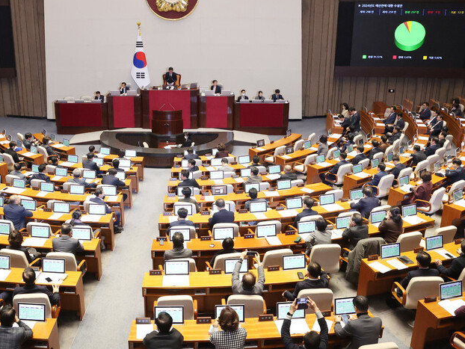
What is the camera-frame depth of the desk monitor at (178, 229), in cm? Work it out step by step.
Opposite edges: (166, 232), (190, 233)
Physical size across the line of sight ≈ 38.8 cm
Apparent size = √((190 - 166)² + (233 - 232)²) = 24 px
Focal length ≈ 480 px
Depth = focal length · physical size / apparent size = 480 · 38.8 / 24 = 776.0 cm
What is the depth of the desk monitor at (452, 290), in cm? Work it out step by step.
Opposite edges: (439, 290), (462, 290)
Physical size across the line of sight ≈ 28.8 cm
Apparent size = 462 - 439 = 23 px
Depth = focal length · physical size / apparent size = 480 · 28.8 / 23 = 601.0 cm
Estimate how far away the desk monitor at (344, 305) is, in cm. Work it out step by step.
Opposite edges: (333, 305), (353, 305)
Physical size across the line of sight ≈ 23.5 cm
Apparent size = 353 - 333 = 20 px
Depth = focal length · physical size / apparent size = 480 · 23.5 / 20 = 564.0 cm
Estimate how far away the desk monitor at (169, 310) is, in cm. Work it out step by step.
Opposite edges: (154, 314), (184, 314)
Physical size across the line of sight ≈ 35.3 cm
Apparent size = 184 - 154 = 30 px
Depth = focal length · physical size / apparent size = 480 · 35.3 / 30 = 564.8 cm
